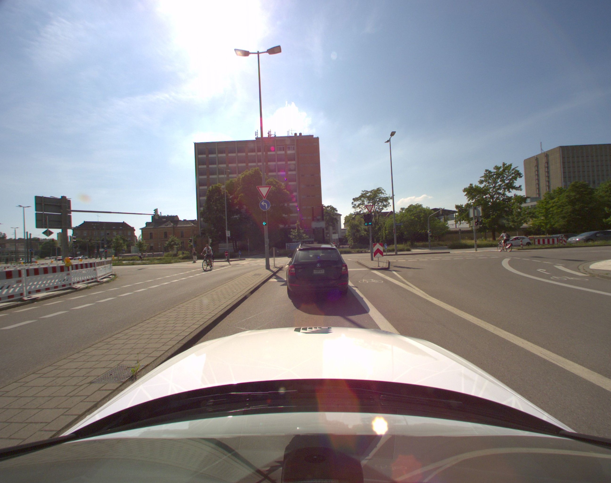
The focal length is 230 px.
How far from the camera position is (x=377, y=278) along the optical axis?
9096mm

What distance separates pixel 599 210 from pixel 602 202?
2.15m

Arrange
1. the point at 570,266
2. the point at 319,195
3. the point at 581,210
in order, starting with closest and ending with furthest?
the point at 570,266 → the point at 581,210 → the point at 319,195

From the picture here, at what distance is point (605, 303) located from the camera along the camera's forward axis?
5.12 metres

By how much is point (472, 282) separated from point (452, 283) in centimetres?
86

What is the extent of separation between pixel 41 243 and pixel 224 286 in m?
76.4

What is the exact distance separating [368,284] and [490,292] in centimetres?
340

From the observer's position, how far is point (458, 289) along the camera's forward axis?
683 cm

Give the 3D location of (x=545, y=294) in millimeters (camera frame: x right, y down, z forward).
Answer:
(6137, 1409, 5960)

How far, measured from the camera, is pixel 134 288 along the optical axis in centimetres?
931

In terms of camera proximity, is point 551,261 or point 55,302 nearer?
point 55,302

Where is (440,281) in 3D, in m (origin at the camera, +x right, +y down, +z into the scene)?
(4.71, 1.46, 8.20)

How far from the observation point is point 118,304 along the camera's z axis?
21.1ft

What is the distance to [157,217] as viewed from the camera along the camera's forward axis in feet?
84.3

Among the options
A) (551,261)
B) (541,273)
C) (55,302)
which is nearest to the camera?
(55,302)

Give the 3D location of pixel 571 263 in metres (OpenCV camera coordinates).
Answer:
(12.33, 1.10, 10.78)

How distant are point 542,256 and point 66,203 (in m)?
33.3

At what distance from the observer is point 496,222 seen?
40.5 meters

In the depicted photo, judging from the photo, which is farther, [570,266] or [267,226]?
[267,226]

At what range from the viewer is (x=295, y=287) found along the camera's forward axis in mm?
5641

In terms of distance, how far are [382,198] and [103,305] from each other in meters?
68.0

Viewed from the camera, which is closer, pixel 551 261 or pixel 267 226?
pixel 551 261

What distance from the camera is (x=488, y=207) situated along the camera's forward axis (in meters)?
44.9
